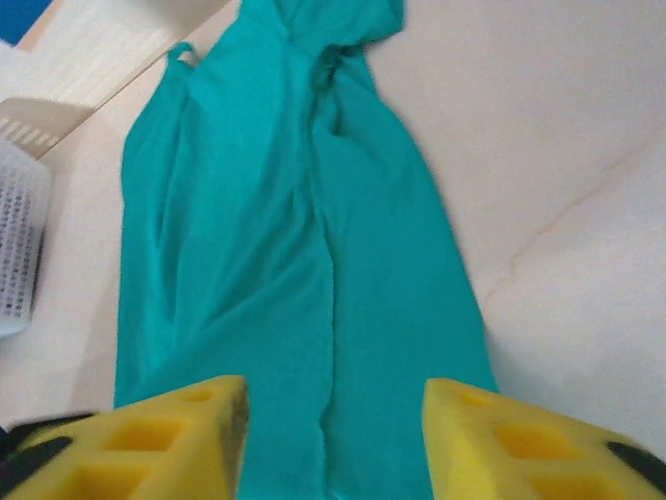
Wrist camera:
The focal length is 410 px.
Q1. Straight-line distance, point (350,201) to point (25,252) in cm?
A1. 56.4 centimetres

Q2. Tell me the distance between the camera and point (350,201). Report lengths in cm.
A2. 31.5 centimetres

Q3. How far is point (462,107) from point (220,336) in cm?
A3. 26.1 centimetres

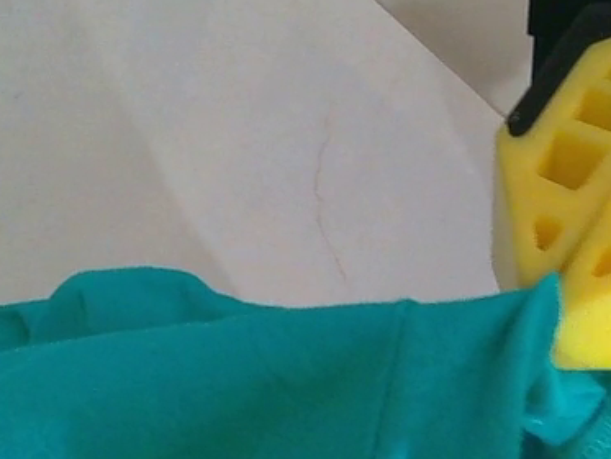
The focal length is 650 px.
Q4. Straight-line distance, point (207,177) to point (184,27) in cm?
A4. 15.2 centimetres

Q5. Tell me the distance between the camera and point (441,38). Report lengths in cm.
A5. 71.1 centimetres

Q6. How far is point (285,30) from point (300,31) in cm?
A6. 1.5 centimetres

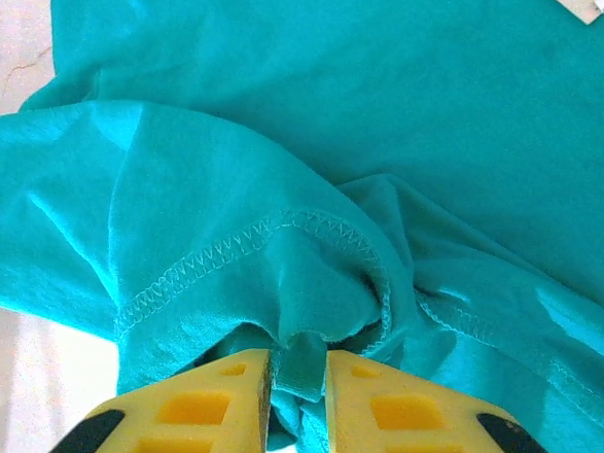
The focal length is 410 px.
Q7. Straight-line distance, point (101,421) to point (414,213) in cm?
A7. 12.5 centimetres

Q8. Tell me the distance between the camera and point (426,341). Report lengths in cm.
A8. 15.0 centimetres

Q9. How far is point (349,66) from point (426,341) in cm?
A9. 11.6 centimetres

